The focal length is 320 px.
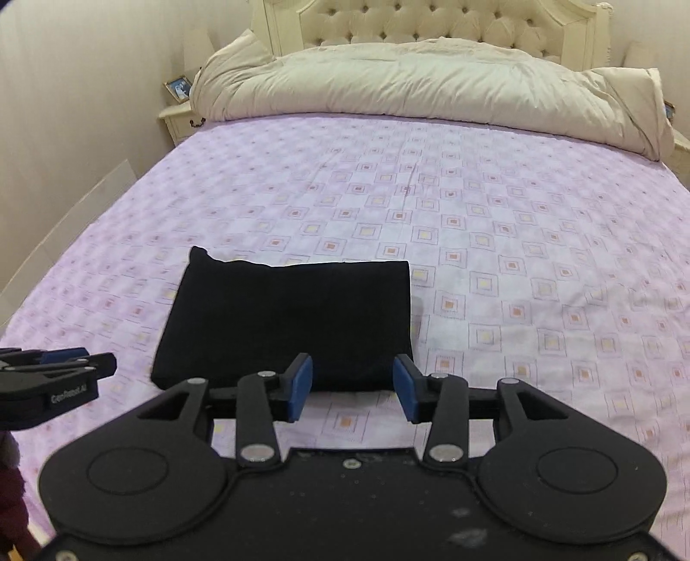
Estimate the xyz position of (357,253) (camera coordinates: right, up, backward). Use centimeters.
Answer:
(0.9, 5.3, -43.8)

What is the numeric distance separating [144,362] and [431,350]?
1.197 feet

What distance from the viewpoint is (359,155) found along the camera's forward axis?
63.9 centimetres

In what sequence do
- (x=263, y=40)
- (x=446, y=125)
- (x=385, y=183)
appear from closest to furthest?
1. (x=385, y=183)
2. (x=446, y=125)
3. (x=263, y=40)

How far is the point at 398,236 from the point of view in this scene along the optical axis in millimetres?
454

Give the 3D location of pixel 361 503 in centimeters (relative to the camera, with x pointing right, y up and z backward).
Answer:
(0.2, -3.6, -4.6)

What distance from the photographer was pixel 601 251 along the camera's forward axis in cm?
38.8

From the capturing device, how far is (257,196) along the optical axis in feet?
1.89

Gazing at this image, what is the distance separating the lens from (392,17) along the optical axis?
111.5cm

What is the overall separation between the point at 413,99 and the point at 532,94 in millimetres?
332

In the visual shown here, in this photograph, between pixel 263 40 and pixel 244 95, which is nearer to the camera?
pixel 244 95

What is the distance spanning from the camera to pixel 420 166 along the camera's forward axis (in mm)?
584

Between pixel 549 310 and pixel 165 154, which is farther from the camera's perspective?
pixel 165 154

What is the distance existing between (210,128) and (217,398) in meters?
1.18

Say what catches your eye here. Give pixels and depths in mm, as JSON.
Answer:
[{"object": "tufted headboard", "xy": [431, 21], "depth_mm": 1071}, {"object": "cream duvet", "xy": [431, 81], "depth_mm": 718}]

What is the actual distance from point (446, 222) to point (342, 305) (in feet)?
0.72

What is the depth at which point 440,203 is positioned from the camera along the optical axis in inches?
19.61

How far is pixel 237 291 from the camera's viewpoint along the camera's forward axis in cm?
40.2
